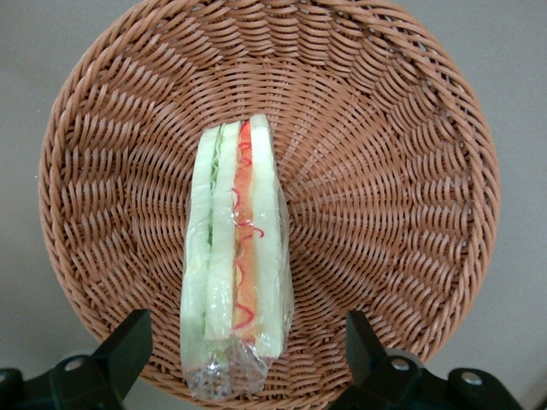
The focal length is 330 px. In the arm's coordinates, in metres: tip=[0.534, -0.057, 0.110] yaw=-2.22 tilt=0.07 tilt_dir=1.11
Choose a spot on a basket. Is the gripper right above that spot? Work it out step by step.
Basket: pixel (385, 171)
Where the gripper would land: (251, 315)
Error right in the image ~ 0.086 m
Error up in the image ~ 0.064 m
Image right, in the arm's axes = (cos(yaw), sin(yaw)) = (cos(-2.22), sin(-2.22)) = (-0.605, -0.797)
Image up, in the arm's axes = (-sin(yaw), cos(yaw)) = (0.797, -0.605)
Move = error right * image right + error up * image up = 0.086 * (-0.605, -0.797) + 0.064 * (0.797, -0.605) = (-0.001, -0.107) m
Goal = tip + move = (0.534, -0.057) + (-0.001, -0.107) = (0.533, -0.164) m
Length of the move = sqrt((-0.001)**2 + (-0.107)**2) = 0.107 m
Lined up (within 0.02 m)? 0.107 >= 0.02, so no
